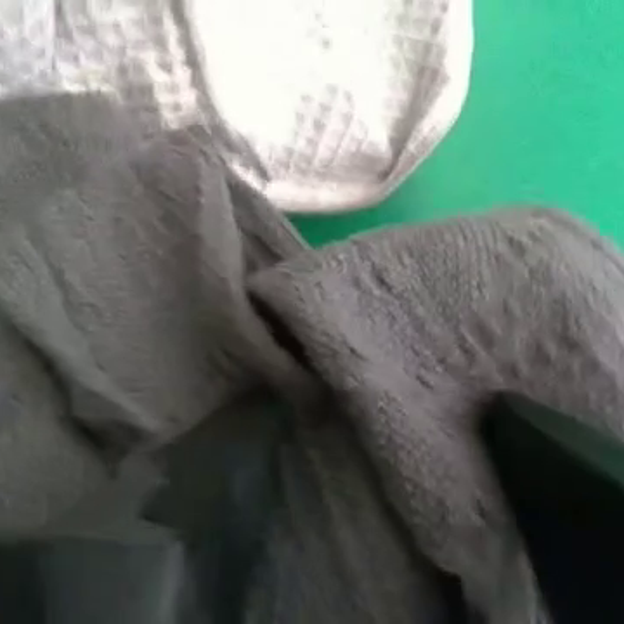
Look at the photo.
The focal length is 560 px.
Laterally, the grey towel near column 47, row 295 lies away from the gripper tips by 58 mm left.
